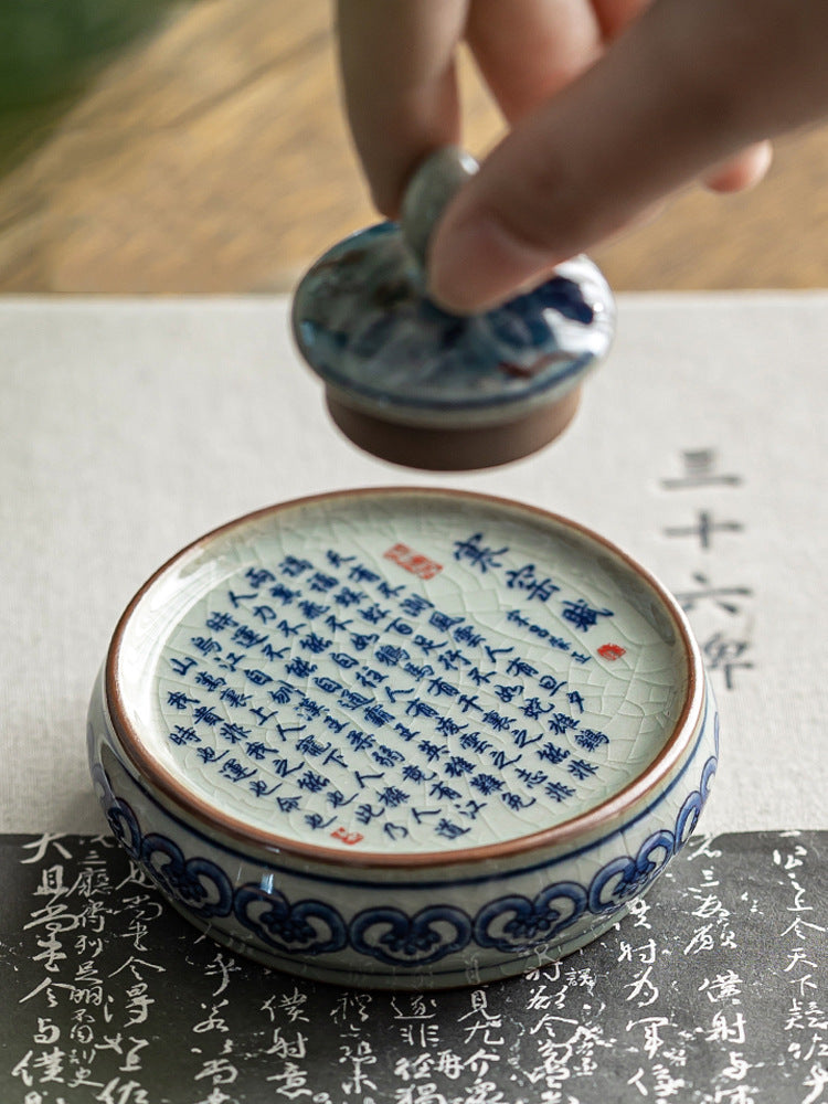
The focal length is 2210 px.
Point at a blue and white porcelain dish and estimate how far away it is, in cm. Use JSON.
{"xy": [402, 735], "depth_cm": 36.7}
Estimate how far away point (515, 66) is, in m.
0.37
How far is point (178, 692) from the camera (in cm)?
37.5
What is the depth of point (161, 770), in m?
0.35
